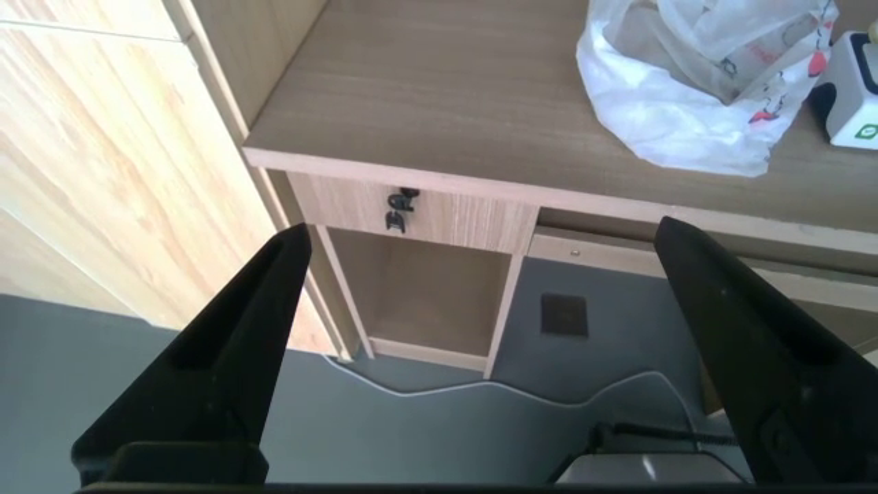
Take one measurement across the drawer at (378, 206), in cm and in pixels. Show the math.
Real size ≈ 28.7 cm
Edges: (295, 194), (531, 230)
Size in the image = sqrt((531 - 295)^2 + (230 - 194)^2) = 239 px
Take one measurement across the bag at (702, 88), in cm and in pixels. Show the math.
Real size ≈ 22.7 cm
Edges: (586, 88), (811, 88)
Size in the image = 811 - 586 = 225 px
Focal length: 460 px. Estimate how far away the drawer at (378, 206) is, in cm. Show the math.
Depth = focal length * real size / size in the image = 460 * 28.7 / 239 = 55.2 cm
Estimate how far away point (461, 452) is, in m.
0.983
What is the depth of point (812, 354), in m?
0.085
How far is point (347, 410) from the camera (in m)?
1.031
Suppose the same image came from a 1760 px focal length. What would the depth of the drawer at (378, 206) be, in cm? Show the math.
Depth = focal length * real size / size in the image = 1760 * 28.7 / 239 = 211.3 cm
